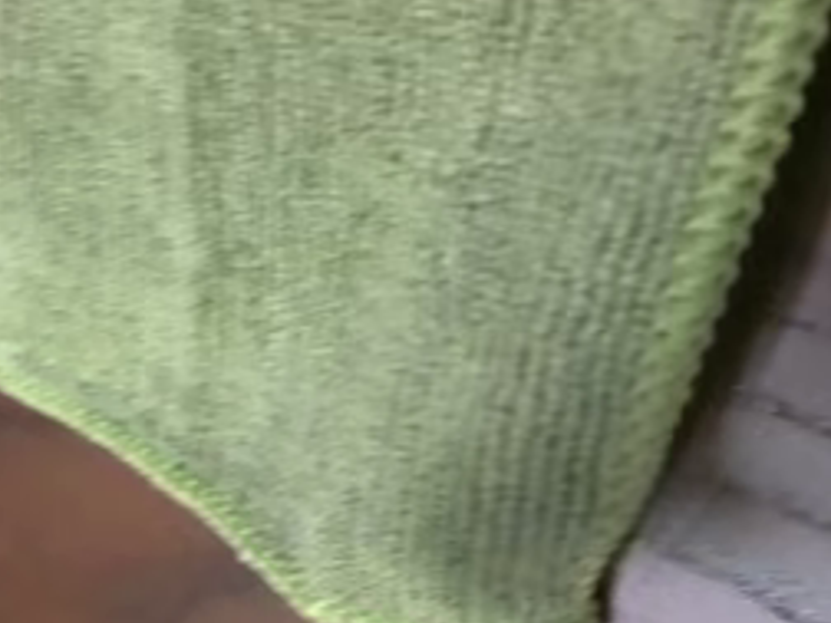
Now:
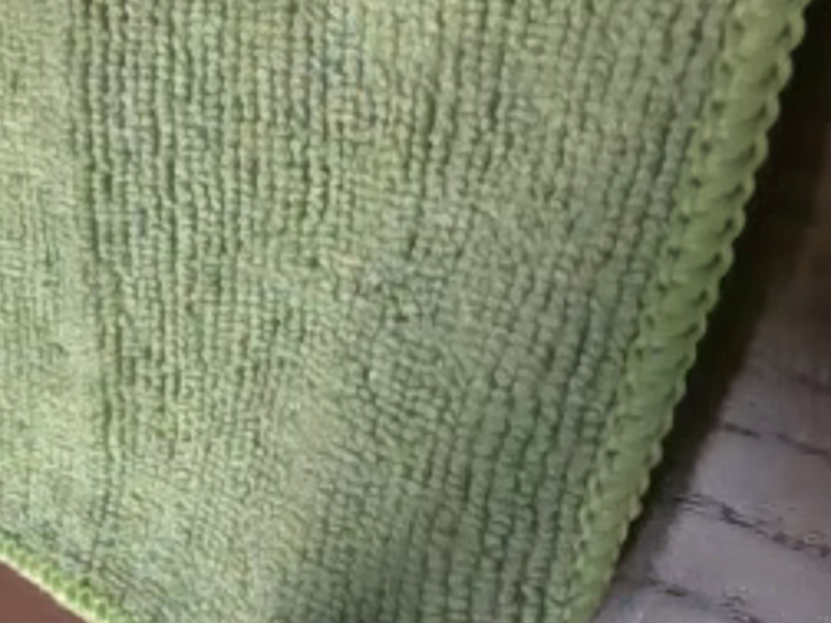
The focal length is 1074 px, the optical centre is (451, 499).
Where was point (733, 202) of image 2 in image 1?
[788, 86]
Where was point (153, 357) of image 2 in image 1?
[248, 250]
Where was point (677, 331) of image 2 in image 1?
[729, 213]
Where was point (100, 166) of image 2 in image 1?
[204, 65]
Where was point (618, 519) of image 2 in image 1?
[668, 401]
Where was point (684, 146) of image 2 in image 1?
[741, 30]
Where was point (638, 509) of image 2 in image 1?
[688, 394]
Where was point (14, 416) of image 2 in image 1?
[123, 310]
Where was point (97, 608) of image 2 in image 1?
[190, 489]
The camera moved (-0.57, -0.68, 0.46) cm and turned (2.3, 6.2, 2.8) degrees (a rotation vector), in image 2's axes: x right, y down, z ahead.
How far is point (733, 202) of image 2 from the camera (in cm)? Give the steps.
In image 1: (788, 86)
Lens distortion: small
With the camera's turn undone = (788, 86) rotated by (-2.3, -6.2, -2.8) degrees = (642, 132)
Parallax in x = 642 − 733 = -91 px
Pixels from centre = 642 − 451 = 191 px
Depth = (focal length × move right − pixels from centre × move ahead) ÷ parallax = (1074 × (-0.57) − 191 × 0.46) ÷ (-91) = (-612.18 − 87.86) ÷ (-91) = -700.04 ÷ (-91) = 7.7 cm
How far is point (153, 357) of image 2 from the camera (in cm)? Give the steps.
In image 1: (248, 250)
Lens distortion: small
With the camera's turn undone = (248, 250) rotated by (-2.3, -6.2, -2.8) degrees = (116, 302)
Parallax in y = 302 − 357 = -55 px
Pixels from centre = 302 − 499 = -197 px
Depth = (focal length × move down − pixels from centre × move ahead) ÷ parallax = (1074 × (-0.68) − (-197) × 0.46) ÷ (-55) = (-730.32 − (-90.62)) ÷ (-55) = -639.7 ÷ (-55) = 11.6 cm
